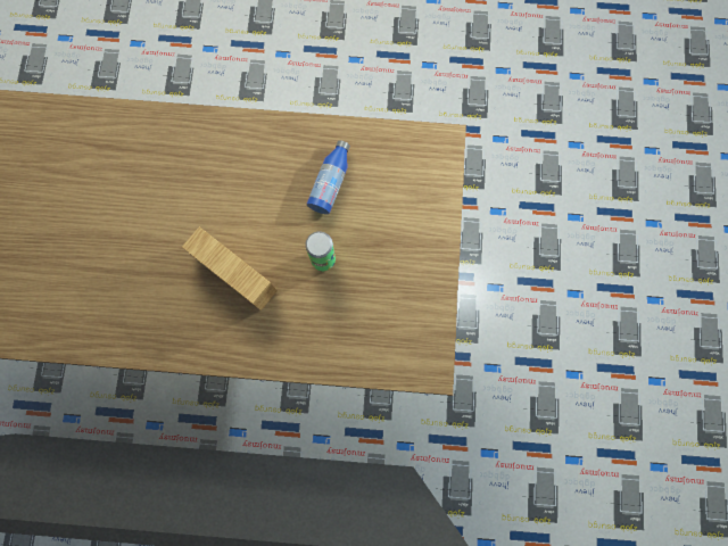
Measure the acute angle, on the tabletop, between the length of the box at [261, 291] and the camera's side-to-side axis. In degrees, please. 38 degrees
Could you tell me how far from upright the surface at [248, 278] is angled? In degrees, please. 90 degrees
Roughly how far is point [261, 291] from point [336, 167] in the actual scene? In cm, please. 31.5 cm
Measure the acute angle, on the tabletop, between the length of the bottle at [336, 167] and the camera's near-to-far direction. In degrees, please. 19 degrees
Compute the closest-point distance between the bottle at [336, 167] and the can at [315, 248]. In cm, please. 7.1 cm
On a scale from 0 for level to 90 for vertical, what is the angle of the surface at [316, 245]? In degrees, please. 0 degrees
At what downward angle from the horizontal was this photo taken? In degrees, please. 78 degrees
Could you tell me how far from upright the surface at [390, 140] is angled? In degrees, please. 90 degrees
